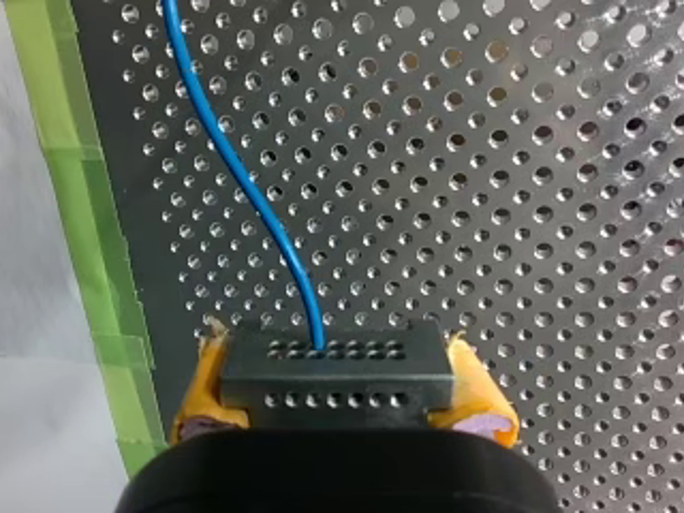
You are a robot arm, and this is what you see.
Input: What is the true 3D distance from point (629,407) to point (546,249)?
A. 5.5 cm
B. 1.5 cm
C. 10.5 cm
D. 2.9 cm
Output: C
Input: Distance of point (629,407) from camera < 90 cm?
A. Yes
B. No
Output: A
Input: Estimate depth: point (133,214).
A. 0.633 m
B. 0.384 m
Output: B
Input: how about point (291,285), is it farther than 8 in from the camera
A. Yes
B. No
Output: A
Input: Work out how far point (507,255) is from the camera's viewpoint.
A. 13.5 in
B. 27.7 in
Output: A
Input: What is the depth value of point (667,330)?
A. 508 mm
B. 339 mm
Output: B
